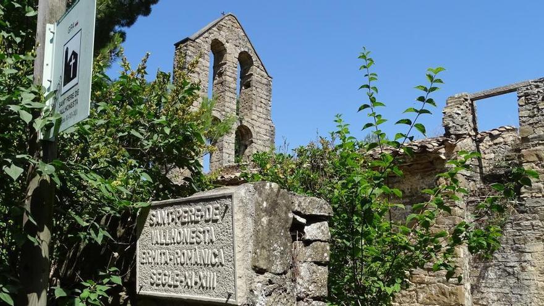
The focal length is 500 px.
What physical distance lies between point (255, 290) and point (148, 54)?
244 centimetres

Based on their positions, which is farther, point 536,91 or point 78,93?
point 536,91

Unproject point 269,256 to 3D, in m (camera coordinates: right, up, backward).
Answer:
(-0.01, -0.61, -2.95)

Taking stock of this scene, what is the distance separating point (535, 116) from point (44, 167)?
881 cm

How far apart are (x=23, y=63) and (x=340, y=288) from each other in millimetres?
3003

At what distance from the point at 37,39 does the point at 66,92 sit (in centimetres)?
50

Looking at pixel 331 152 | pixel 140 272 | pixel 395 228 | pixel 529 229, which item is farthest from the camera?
pixel 529 229

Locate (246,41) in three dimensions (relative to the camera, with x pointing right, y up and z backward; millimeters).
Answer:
(-777, 3454, -15508)

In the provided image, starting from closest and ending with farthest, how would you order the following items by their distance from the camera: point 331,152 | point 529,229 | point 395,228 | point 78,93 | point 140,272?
point 78,93 → point 140,272 → point 331,152 → point 395,228 → point 529,229

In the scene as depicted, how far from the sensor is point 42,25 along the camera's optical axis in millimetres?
2838

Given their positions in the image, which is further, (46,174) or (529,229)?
(529,229)

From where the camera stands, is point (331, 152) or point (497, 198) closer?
point (497, 198)

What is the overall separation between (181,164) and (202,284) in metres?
1.52

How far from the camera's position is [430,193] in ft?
11.3

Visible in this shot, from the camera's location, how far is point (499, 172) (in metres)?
9.14

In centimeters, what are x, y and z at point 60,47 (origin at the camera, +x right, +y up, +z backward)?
(-114, 57, -270)

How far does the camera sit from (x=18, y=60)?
2805 mm

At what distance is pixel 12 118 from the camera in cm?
281

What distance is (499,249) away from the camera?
347 inches

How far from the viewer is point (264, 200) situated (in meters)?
2.99

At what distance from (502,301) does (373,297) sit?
5.72 meters

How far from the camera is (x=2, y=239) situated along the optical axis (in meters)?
3.34

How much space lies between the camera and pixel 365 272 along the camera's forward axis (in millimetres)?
4160
